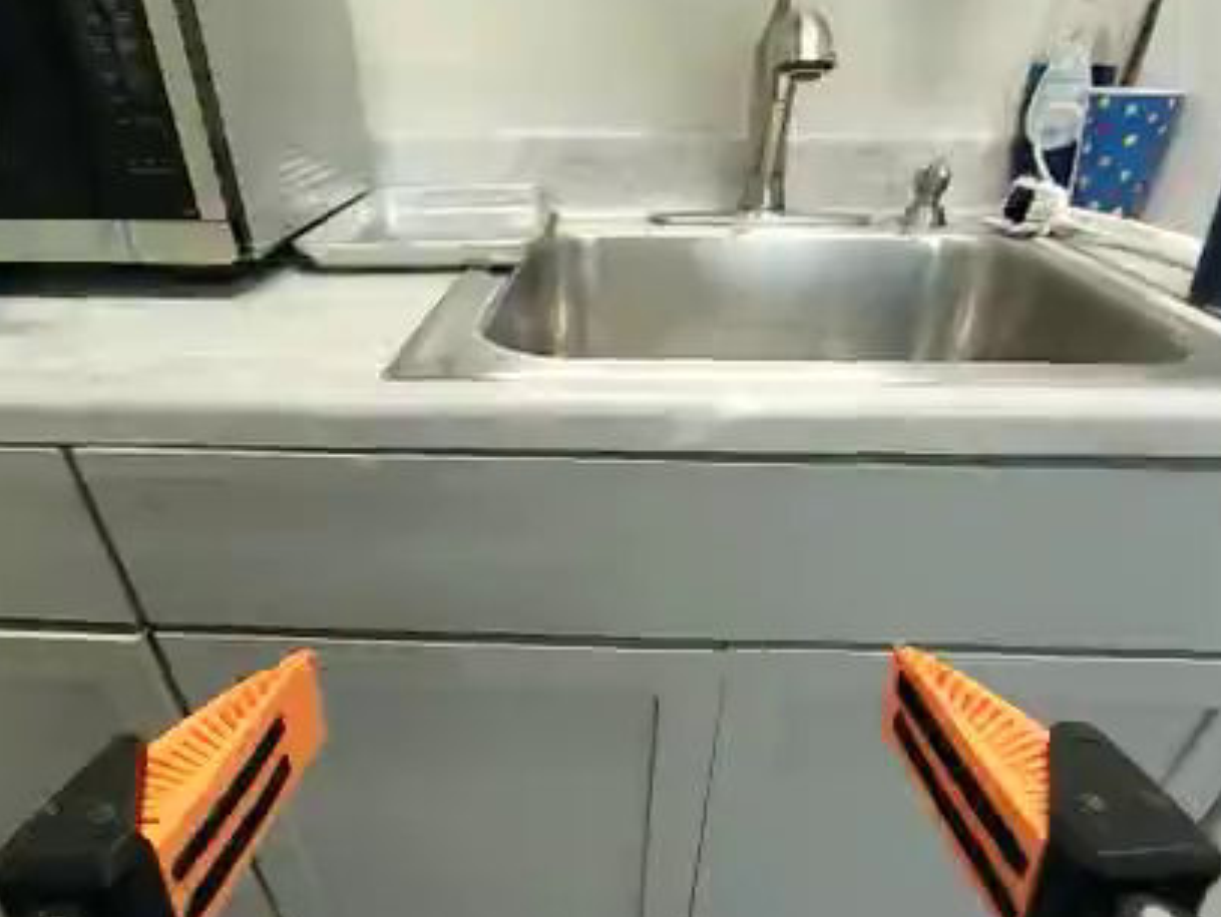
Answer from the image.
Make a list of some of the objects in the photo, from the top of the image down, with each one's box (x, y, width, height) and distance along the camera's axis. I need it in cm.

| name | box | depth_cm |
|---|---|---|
| blue polka dot cup | [1071, 87, 114, 132] | 73.7 |
| white plastic tray | [298, 186, 255, 85] | 82.3 |

